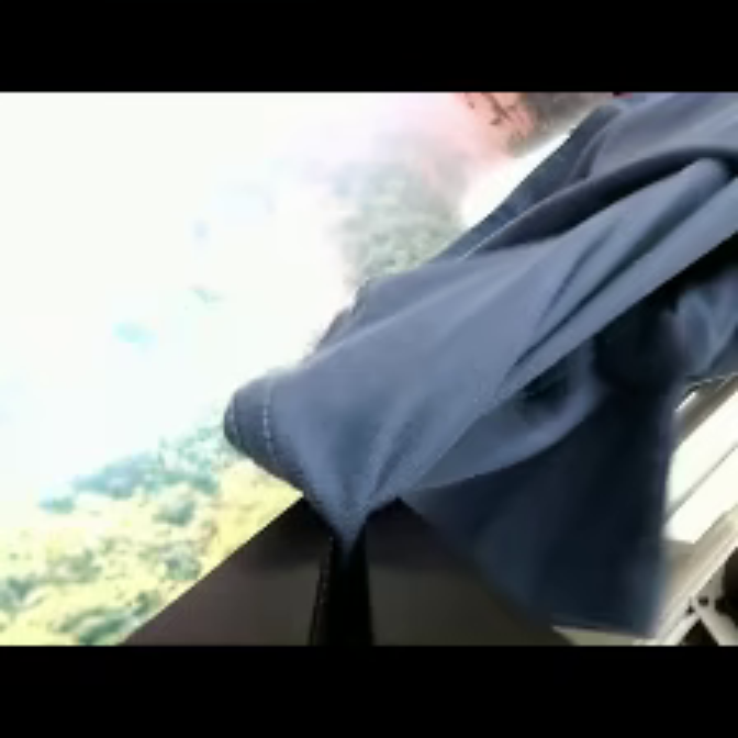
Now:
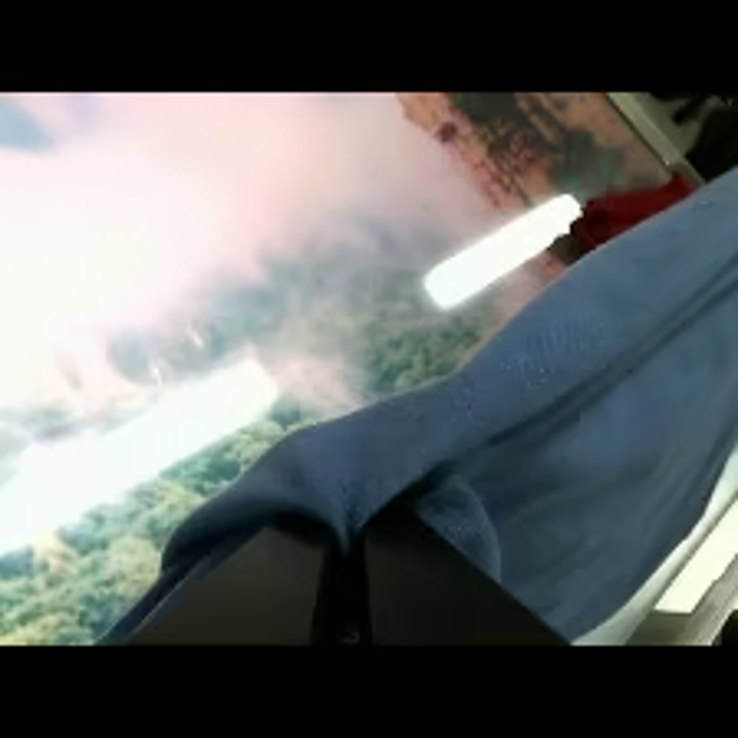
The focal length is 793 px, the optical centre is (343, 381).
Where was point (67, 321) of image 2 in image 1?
[23, 193]
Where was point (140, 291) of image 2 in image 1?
[106, 164]
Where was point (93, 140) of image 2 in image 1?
out of view
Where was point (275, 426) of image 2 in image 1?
hidden
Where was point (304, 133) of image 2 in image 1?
out of view
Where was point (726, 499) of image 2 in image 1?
out of view
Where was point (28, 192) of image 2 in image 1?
out of view
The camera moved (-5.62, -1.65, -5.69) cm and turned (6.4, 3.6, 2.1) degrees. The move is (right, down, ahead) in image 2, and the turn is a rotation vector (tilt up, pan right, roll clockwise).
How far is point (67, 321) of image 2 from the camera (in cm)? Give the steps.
In image 1: (23, 193)
Lens distortion: small
With the camera's turn undone = (23, 193) rotated by (-6.4, -3.6, -2.1) degrees = (-35, 293)
Parallax in x = -35 - 67 = -102 px
Pixels from centre = -35 - 343 = -378 px
Depth = (focal length · move right - pixels from centre · move ahead) / parallax = (793 · (-5.62) - (-378) · (-5.69)) / (-102) = (-4456.66 - 2150.82) / (-102) = -6607.48 / (-102) = 64.8 cm
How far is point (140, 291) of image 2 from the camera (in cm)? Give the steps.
In image 1: (106, 164)
Lens distortion: small
With the camera's turn undone = (106, 164) rotated by (-6.4, -3.6, -2.1) degrees = (51, 263)
Parallax in x = 51 - 140 = -89 px
Pixels from centre = 51 - 343 = -292 px
Depth = (focal length · move right - pixels from centre · move ahead) / parallax = (793 · (-5.62) - (-292) · (-5.69)) / (-89) = (-4456.66 - 1661.48) / (-89) = -6118.14 / (-89) = 68.7 cm
